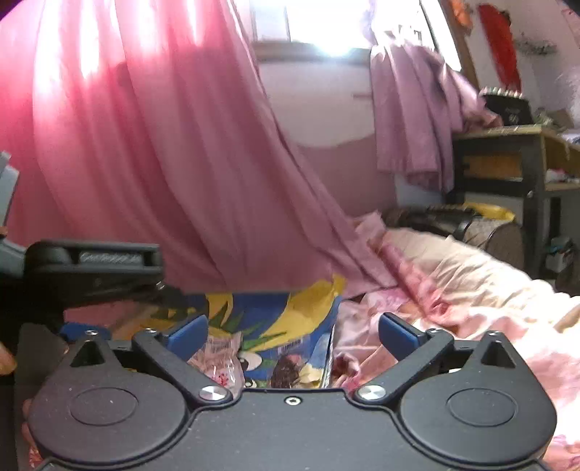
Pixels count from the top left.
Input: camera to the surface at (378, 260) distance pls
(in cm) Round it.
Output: 48 cm
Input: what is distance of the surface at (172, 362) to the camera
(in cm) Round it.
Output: 7 cm
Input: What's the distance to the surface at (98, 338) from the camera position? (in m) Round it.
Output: 0.07 m
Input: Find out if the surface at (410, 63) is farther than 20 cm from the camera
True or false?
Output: True
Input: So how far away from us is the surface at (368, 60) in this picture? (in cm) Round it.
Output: 65 cm
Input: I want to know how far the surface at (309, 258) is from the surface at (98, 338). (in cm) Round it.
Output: 50 cm
